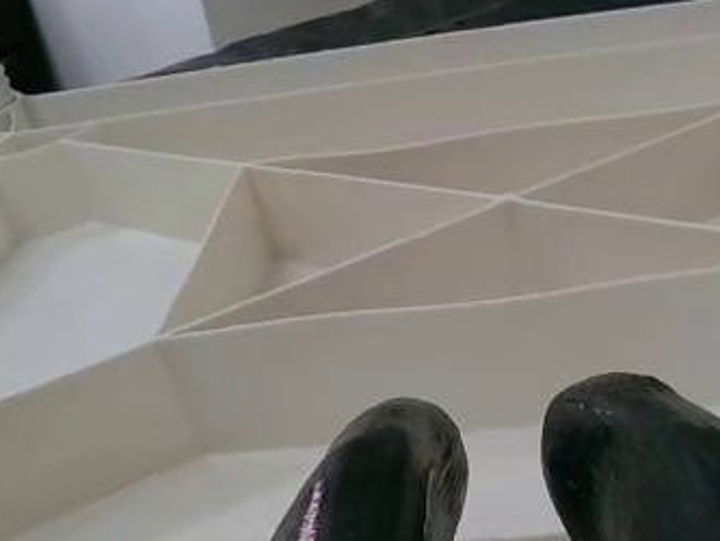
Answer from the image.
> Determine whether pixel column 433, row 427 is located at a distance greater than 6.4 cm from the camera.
Yes.
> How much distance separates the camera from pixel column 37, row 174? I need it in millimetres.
312 mm.
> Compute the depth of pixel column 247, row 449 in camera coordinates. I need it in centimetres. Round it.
18 cm.
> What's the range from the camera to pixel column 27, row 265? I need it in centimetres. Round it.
30 cm.
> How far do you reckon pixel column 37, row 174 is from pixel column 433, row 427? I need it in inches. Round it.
10 in.
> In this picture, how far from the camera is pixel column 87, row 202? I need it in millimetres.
311 mm.
